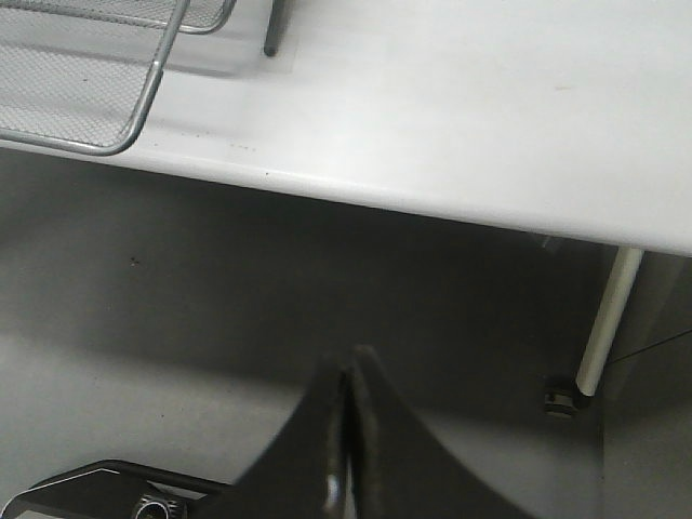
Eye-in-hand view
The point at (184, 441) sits 101.3 centimeters from the camera.
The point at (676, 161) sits 41.5 centimeters from the camera.
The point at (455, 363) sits 105.0 centimeters from the camera.
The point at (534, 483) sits 96.8 centimeters from the camera.
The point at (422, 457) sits 7.2 centimeters from the camera.
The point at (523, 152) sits 41.6 centimeters from the camera.
